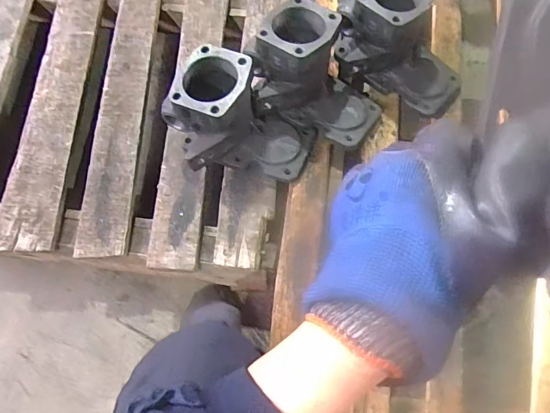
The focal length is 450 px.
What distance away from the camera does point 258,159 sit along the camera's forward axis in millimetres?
673

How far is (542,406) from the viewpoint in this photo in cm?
54.9

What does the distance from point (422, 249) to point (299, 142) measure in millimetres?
489

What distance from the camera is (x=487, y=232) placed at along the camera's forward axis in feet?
0.66

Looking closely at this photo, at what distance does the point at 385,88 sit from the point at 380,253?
54.3 centimetres

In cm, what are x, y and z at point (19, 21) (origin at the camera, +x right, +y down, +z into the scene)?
(-43.0, -31.0, 76.5)

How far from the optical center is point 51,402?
0.71 meters

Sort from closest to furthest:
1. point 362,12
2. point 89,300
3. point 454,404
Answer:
1. point 454,404
2. point 362,12
3. point 89,300

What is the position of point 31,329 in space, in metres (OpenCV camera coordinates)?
(-0.395, 0.199, 0.739)

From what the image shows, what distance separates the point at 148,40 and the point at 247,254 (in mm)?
400

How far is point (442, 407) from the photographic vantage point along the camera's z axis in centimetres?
55.8

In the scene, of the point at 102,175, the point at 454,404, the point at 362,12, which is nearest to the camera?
the point at 454,404

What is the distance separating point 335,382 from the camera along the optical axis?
8.08 inches

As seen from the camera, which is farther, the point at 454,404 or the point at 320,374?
the point at 454,404

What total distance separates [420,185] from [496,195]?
3.3 cm

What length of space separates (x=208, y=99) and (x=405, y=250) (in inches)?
17.03

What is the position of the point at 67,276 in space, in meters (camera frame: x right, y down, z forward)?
(-0.338, 0.113, 0.739)

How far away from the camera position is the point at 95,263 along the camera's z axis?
690 mm

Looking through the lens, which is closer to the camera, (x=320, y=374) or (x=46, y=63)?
(x=320, y=374)

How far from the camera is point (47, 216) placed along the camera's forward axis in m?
0.66

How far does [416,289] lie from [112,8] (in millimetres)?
803

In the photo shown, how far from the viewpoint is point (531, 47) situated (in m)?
0.26
